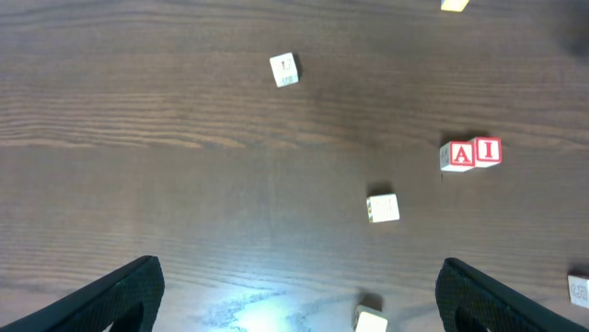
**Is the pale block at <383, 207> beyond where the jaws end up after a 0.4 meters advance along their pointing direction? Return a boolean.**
false

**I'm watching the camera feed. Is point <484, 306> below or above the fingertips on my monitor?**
In the camera image, point <484, 306> is below the fingertips.

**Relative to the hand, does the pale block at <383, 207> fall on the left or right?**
Right, I think.

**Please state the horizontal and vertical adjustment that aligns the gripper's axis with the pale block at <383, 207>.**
Shift 0.101 meters to the right and 0.123 meters down.

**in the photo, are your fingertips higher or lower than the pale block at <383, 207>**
In the photo, the fingertips appear lower than the pale block at <383, 207>.

